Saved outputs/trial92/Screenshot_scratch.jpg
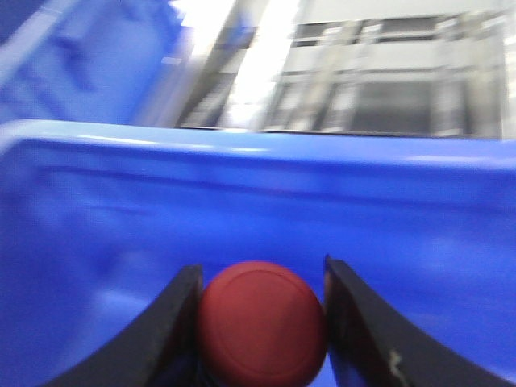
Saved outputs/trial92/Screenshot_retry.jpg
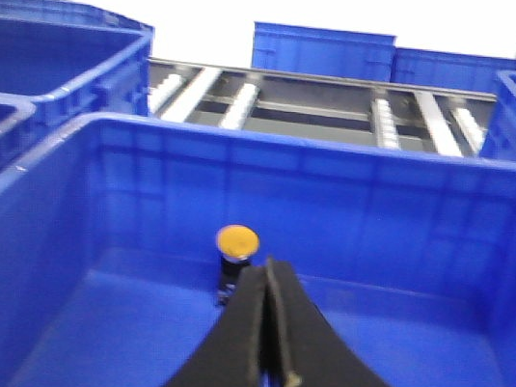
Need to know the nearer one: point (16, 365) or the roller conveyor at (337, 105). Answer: point (16, 365)
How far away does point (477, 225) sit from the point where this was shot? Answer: 0.432 metres
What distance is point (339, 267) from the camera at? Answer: 0.483 metres
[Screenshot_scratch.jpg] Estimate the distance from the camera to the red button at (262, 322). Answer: 0.101 metres
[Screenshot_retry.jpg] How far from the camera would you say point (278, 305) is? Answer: 0.093 metres
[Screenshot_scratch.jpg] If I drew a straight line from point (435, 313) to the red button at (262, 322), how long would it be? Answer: 0.212 metres
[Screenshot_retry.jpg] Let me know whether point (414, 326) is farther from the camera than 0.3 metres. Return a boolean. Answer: true
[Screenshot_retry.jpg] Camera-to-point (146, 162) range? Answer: 0.459 metres
